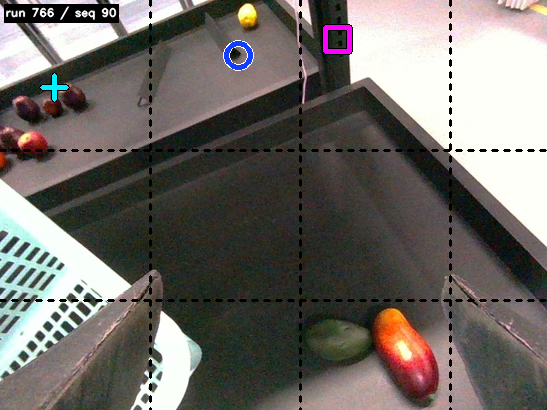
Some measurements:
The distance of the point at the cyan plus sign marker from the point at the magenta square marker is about 1180 millimetres.
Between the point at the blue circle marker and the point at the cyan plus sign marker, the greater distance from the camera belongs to the point at the cyan plus sign marker.
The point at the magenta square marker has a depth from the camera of 736 millimetres.
